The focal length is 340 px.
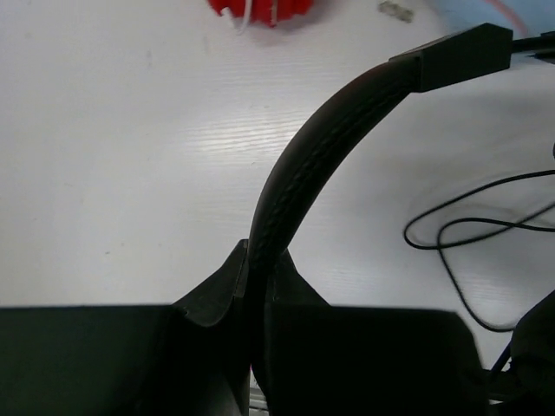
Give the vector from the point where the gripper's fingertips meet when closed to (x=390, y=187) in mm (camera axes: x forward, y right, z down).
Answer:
(164, 110, -38)

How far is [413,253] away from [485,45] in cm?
26.0

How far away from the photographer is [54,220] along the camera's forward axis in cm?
41.8

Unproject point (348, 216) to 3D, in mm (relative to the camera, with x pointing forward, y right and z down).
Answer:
(329, 68, 5)

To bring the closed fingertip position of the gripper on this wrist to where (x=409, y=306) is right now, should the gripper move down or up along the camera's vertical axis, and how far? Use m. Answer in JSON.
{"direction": "down", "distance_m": 0.077}

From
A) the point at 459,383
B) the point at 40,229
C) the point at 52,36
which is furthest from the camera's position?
the point at 40,229

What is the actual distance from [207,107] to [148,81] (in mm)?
71

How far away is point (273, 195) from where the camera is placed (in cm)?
10.0

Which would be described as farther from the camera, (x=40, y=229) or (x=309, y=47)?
(x=40, y=229)

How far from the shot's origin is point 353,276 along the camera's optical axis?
1.115 ft

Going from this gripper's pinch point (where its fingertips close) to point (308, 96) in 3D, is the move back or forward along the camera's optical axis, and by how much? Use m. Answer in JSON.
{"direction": "forward", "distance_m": 0.165}

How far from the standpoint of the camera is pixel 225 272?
10.3 centimetres

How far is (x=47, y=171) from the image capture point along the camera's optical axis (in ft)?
1.33

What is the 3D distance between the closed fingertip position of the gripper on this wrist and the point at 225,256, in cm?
22.8

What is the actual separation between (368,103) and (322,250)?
26.1 centimetres

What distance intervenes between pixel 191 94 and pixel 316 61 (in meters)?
0.13

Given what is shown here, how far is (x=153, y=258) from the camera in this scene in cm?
39.4

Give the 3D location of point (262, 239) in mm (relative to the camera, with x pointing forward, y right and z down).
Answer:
(102, -5, 9)

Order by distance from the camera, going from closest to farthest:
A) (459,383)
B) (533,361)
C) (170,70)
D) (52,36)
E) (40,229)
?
(459,383)
(533,361)
(170,70)
(52,36)
(40,229)

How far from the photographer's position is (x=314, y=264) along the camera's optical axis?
13.68 inches

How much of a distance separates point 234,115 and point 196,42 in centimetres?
8.0

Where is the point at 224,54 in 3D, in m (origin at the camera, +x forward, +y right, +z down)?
(0.325, -0.051, -0.151)

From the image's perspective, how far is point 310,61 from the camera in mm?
308

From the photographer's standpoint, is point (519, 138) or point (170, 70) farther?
point (170, 70)

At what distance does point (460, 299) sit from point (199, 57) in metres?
0.34

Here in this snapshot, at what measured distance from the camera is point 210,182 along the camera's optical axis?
356 mm

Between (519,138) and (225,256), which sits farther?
(225,256)
